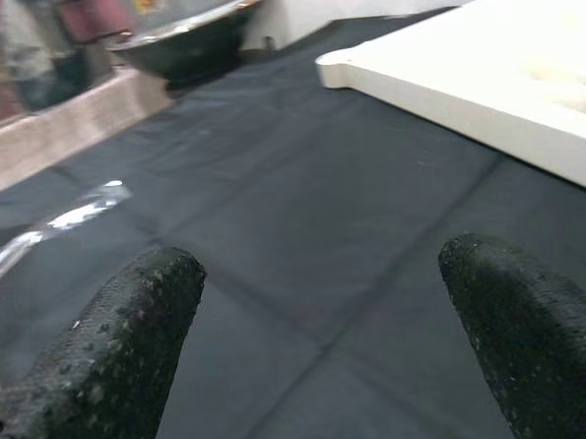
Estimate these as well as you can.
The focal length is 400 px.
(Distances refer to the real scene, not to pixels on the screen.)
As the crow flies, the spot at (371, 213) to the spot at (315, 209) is 46 millimeters.
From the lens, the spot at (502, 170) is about 296 millimeters away.
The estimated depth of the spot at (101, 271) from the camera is 322 millimeters.
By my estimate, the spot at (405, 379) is 184 millimeters from the camera.
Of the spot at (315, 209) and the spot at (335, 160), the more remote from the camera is the spot at (335, 160).
